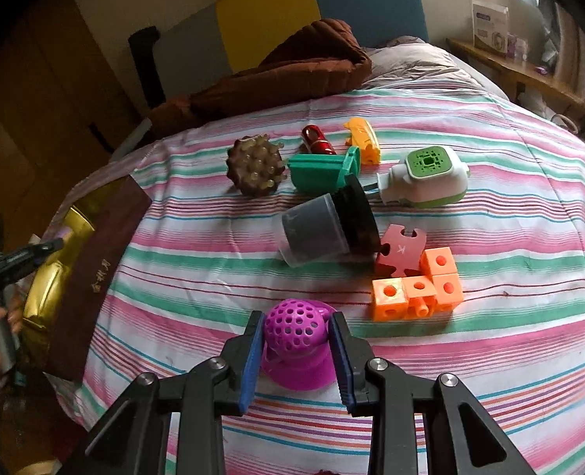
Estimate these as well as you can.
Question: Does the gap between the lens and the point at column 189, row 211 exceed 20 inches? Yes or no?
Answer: no

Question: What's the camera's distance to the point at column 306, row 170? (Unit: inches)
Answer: 8.2 inches

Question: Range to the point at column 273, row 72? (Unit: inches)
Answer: 13.1 inches

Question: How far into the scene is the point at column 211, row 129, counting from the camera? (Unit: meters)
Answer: 0.391 meters

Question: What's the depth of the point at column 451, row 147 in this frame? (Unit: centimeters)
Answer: 22.3 centimeters

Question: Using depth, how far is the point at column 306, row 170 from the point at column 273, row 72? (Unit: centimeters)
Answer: 25.4 centimeters

